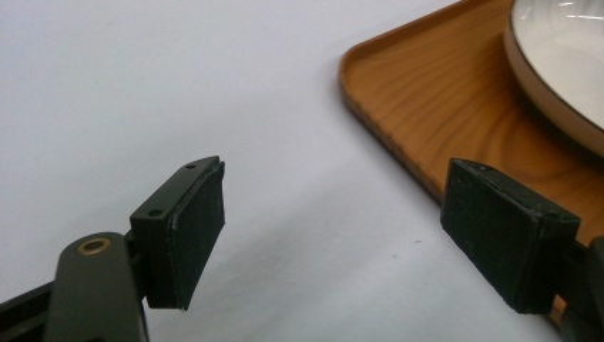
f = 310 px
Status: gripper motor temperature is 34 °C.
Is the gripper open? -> Yes, it's open.
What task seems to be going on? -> Possibly reaching toward tableware
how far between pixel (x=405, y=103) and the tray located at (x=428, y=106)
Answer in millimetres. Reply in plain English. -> Roughly 15 millimeters.
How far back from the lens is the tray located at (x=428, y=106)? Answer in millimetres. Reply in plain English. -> Estimated at 192 millimeters.
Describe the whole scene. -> Two black gripper fingers reach in from the left and right over a plain white surface. A brown wooden tray with rounded corners sits at the upper right, holding a white dish with a dark rim that is partly out of view.
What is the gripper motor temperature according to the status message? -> The gripper motor temperature is 34 °C.
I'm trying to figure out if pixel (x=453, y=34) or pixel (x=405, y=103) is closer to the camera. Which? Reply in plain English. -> Pixel (x=405, y=103) is in front.
